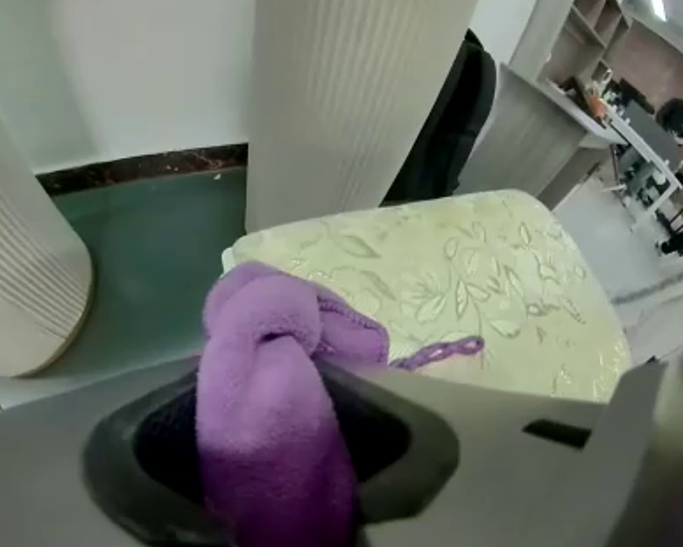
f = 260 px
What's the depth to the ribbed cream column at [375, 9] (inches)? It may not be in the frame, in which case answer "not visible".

roughly 7.5 inches

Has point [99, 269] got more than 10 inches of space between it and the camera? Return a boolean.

true

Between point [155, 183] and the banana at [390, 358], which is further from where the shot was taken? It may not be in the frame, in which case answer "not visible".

not visible

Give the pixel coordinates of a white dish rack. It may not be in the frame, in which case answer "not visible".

not visible

